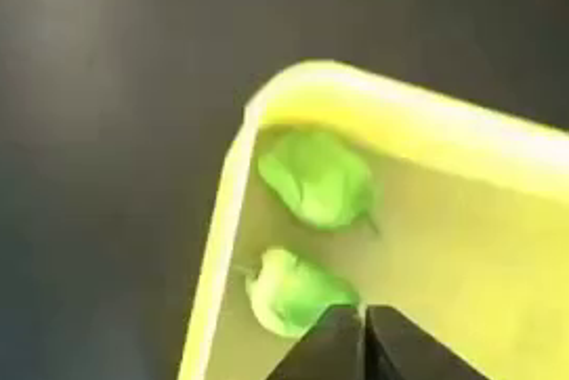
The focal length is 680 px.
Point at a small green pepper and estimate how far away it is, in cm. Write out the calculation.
Position in the image: (292, 290)
Endpoints: (278, 335), (316, 265)
Apparent size = sqrt((316 - 278)^2 + (335 - 265)^2) = 80 px
Physical size: about 2.5 cm
Depth = focal length * physical size / apparent size = 680 * 2.5 / 80 = 21.2 cm
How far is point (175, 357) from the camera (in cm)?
21.7
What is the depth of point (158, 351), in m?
0.21
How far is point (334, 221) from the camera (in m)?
0.21
